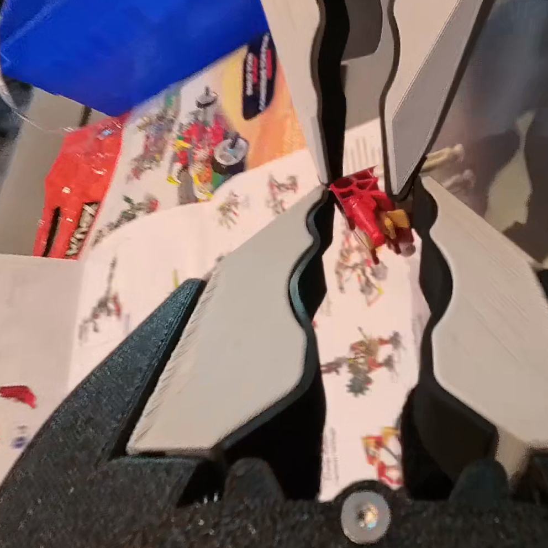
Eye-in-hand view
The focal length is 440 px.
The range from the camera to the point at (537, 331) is 7.2 centimeters.
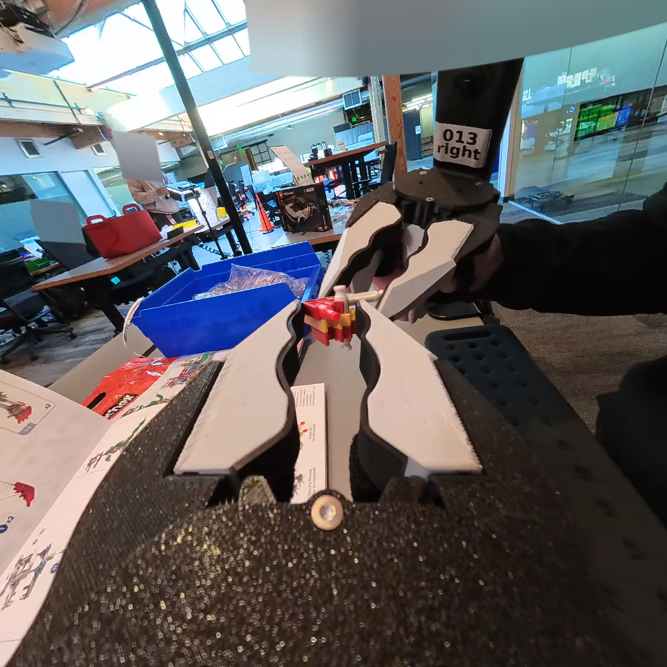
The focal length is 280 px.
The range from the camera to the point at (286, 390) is 8.2 centimeters.
